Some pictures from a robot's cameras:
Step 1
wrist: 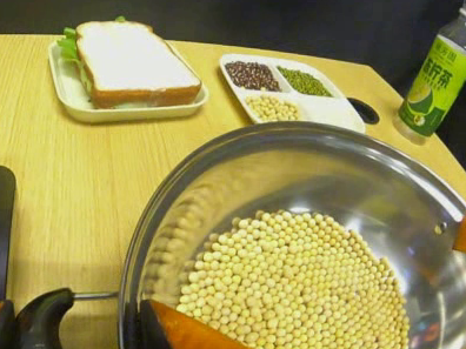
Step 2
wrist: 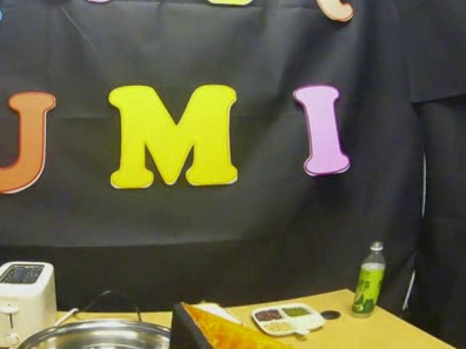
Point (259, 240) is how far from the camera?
Approximately 101.2 cm.
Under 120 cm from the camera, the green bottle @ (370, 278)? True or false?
True
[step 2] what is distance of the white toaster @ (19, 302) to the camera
Roughly 54.7 cm.
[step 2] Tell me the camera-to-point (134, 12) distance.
90.2 cm or so.
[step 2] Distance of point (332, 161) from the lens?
105.9 cm or so.
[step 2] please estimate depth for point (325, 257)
Estimated at 106.0 cm.
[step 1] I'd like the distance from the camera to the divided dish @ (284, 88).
Roughly 39.0 cm.
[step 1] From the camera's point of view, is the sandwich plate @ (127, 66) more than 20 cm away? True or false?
True
